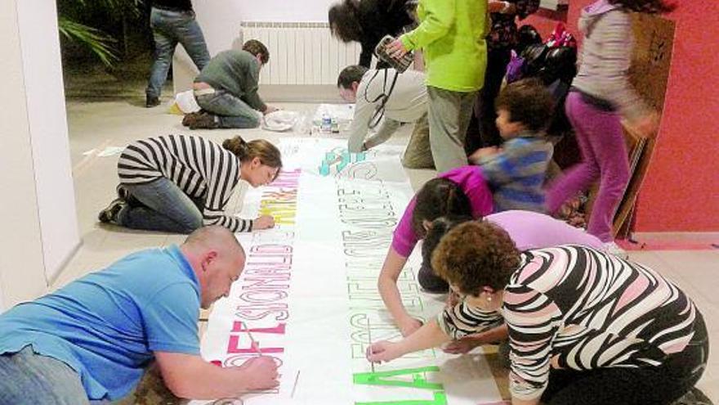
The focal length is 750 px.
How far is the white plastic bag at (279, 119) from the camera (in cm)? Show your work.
Opposite edges: (262, 118), (297, 122)
Real size ≈ 24.6 cm
Size in the image = √((297 − 262)² + (122 − 118)²) = 35 px
Depth = focal length × real size / size in the image = 750 × 24.6 / 35 = 527.1 cm
